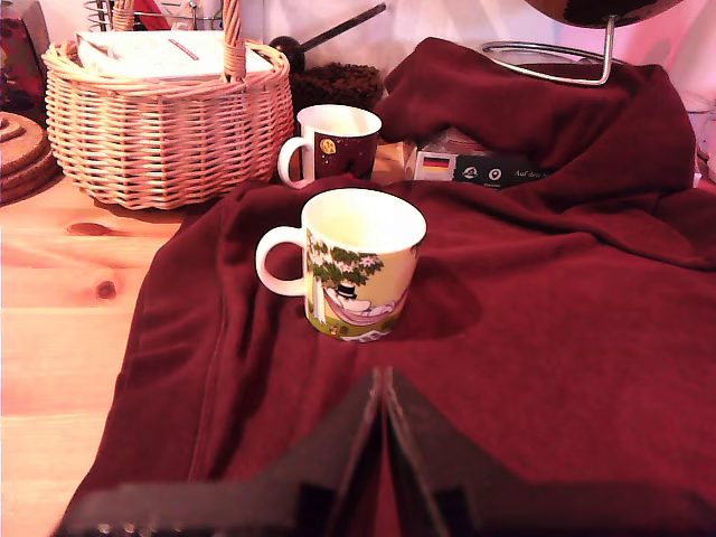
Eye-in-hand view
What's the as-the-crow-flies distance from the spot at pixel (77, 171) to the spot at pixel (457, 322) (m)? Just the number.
0.348

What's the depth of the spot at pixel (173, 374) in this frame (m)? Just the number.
0.309

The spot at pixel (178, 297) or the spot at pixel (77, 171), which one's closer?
spot at pixel (178, 297)

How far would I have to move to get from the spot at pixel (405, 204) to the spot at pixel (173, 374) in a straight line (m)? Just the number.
0.189

